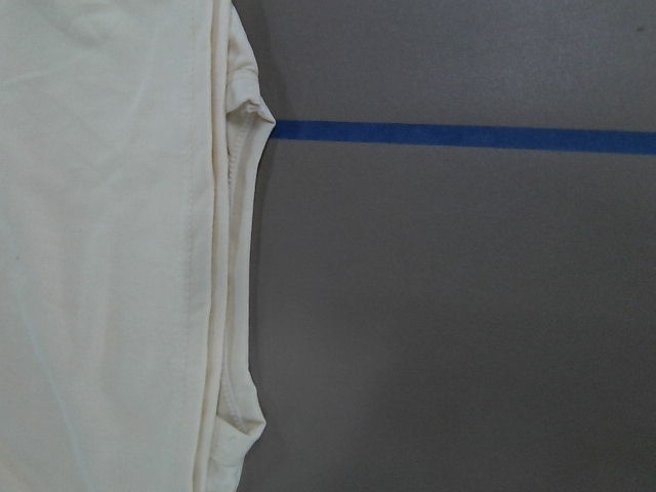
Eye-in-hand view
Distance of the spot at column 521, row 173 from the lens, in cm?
The spot at column 521, row 173 sits 21.7 centimetres from the camera.
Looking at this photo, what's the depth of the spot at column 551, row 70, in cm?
The spot at column 551, row 70 appears at a camera distance of 21.7 centimetres.
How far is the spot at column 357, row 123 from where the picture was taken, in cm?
From where the picture was taken, the spot at column 357, row 123 is about 23.2 centimetres away.
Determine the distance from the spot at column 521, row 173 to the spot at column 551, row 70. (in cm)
The spot at column 521, row 173 and the spot at column 551, row 70 are 5.0 centimetres apart.
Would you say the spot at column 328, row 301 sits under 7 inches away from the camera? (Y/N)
N
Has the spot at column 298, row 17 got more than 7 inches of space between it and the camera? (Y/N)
Y
